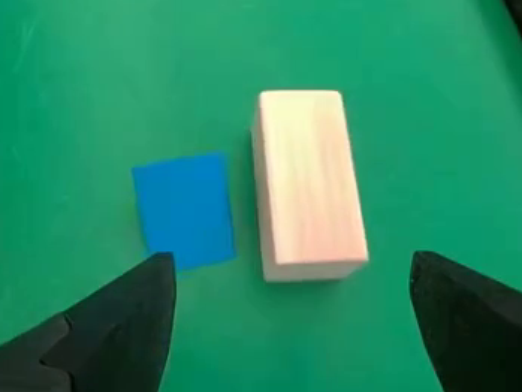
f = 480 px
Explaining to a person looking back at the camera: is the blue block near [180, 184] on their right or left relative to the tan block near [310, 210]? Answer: right
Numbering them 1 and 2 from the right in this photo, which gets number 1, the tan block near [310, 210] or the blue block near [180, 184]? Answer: the tan block
